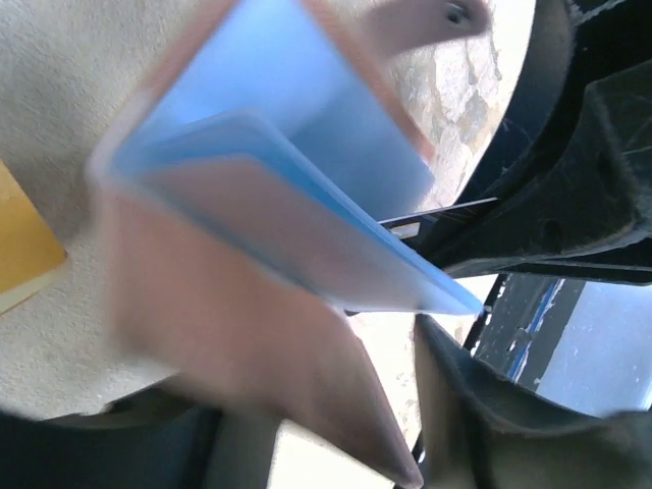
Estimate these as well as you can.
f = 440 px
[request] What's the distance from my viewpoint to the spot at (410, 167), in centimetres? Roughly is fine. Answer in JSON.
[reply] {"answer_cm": 19}
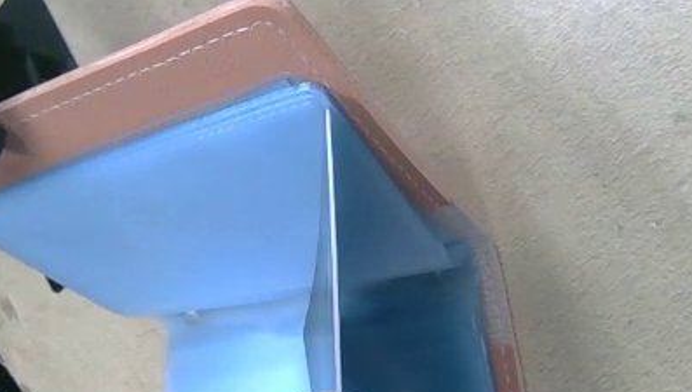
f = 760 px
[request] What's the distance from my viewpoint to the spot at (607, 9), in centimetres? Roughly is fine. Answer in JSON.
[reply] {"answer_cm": 15}
